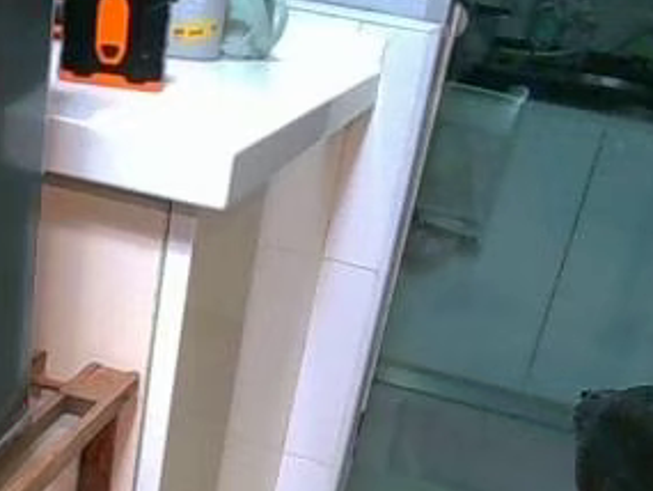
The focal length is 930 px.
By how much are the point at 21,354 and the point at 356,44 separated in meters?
0.689

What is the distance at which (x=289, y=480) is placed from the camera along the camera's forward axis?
4.031 ft

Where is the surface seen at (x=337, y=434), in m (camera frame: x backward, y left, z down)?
(-1.210, -0.014, 0.247)

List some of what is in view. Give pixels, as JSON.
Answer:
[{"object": "white ledge", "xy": [207, 127]}, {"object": "glass sliding door", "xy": [619, 262]}]

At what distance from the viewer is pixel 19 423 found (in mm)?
512

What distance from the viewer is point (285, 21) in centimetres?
102.8

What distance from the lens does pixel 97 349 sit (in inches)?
25.28

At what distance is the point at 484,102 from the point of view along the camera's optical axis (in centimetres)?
118.5

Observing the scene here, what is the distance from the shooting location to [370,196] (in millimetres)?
1132

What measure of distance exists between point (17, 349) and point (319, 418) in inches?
29.76

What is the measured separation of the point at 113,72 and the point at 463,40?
0.557 metres

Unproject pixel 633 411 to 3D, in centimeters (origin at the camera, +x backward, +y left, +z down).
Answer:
(-9.6, -3.0, 1.7)

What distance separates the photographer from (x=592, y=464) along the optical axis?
0.100 m

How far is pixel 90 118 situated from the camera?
0.607 metres

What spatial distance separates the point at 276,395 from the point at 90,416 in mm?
521
